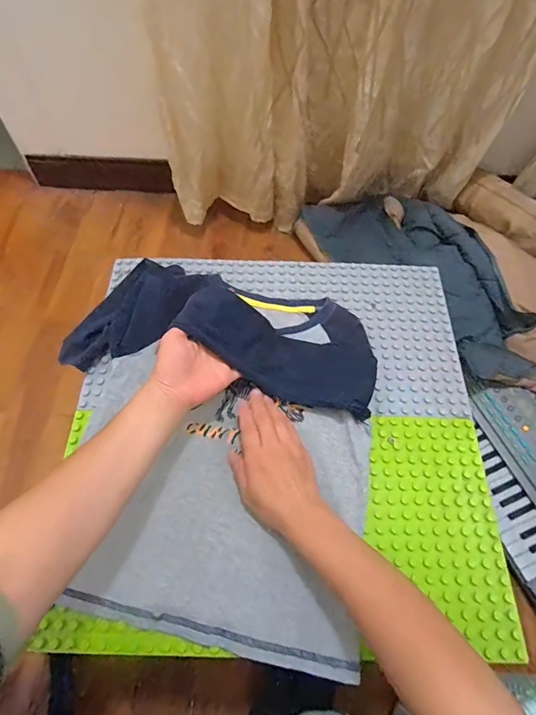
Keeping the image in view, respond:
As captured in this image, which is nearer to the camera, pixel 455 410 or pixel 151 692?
pixel 455 410

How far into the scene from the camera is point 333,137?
95.5cm

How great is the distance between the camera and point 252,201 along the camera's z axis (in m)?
1.004

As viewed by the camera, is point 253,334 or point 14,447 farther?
point 14,447

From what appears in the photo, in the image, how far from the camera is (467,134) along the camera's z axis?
2.964 ft

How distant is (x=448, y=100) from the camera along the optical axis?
0.857 m

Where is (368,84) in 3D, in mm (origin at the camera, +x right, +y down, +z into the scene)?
(187, -506, 774)

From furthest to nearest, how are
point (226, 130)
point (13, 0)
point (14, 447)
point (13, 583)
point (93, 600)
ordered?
point (13, 0) → point (226, 130) → point (14, 447) → point (93, 600) → point (13, 583)

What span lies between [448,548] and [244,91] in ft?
2.732

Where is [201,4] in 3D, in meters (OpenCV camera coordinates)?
(-0.108, -0.570, 0.675)

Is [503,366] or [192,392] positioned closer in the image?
[192,392]

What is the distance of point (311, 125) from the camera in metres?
0.901

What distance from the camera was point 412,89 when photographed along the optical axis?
2.909 feet

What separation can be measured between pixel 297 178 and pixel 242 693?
985mm

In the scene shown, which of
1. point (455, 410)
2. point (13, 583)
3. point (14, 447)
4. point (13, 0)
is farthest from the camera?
point (13, 0)

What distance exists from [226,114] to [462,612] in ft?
2.992

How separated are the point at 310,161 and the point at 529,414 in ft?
2.382

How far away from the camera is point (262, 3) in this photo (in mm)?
665

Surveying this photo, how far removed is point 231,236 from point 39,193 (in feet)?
1.766

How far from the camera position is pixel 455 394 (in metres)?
0.549

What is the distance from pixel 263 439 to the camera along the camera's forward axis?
0.466 m

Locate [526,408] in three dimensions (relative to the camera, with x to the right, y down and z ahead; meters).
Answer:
(0.498, 0.097, 0.803)

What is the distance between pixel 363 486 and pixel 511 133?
3.190 ft
